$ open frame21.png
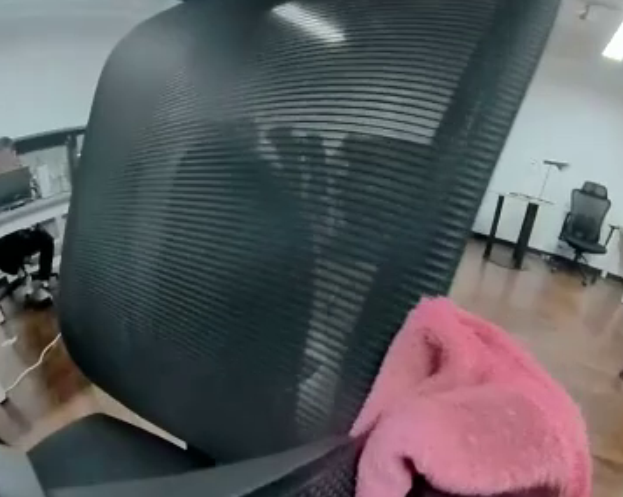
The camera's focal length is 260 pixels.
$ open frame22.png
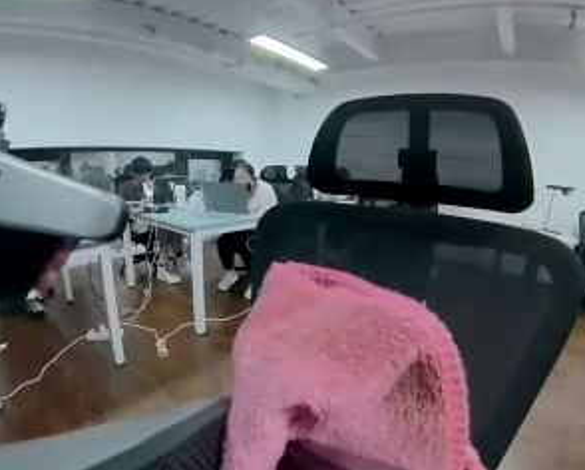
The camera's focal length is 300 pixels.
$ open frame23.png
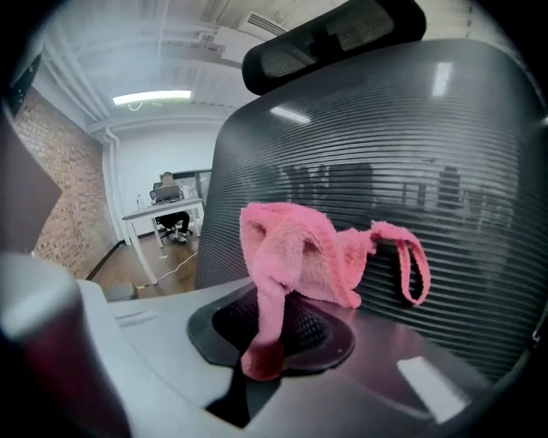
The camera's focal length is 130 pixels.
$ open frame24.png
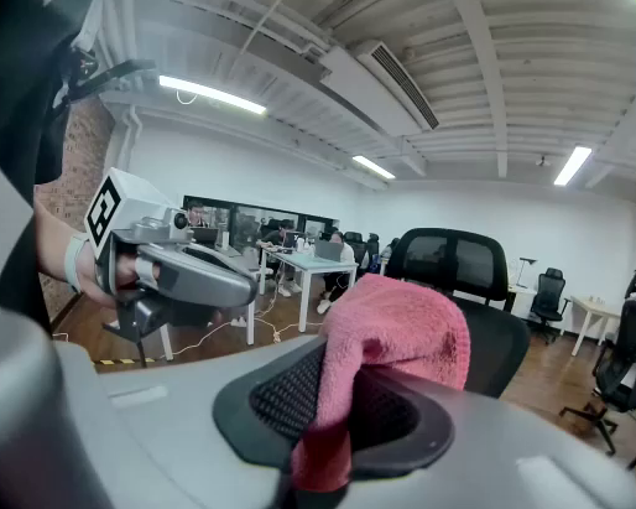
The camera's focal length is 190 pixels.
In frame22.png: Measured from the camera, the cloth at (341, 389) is 8 cm away.
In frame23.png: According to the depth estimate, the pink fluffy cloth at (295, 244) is 8 cm from the camera.
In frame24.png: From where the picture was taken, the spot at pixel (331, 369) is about 8 cm away.
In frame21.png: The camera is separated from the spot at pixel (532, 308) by 148 cm.
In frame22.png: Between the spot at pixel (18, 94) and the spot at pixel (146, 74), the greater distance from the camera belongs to the spot at pixel (146, 74).
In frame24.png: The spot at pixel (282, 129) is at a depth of 281 cm.
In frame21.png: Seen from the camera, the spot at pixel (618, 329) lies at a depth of 109 cm.
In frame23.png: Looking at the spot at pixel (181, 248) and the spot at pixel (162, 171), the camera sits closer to the spot at pixel (181, 248).
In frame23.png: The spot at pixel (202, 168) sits 292 cm from the camera.
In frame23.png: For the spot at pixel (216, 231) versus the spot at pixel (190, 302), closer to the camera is the spot at pixel (190, 302).
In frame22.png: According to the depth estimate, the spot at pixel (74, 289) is 223 cm from the camera.
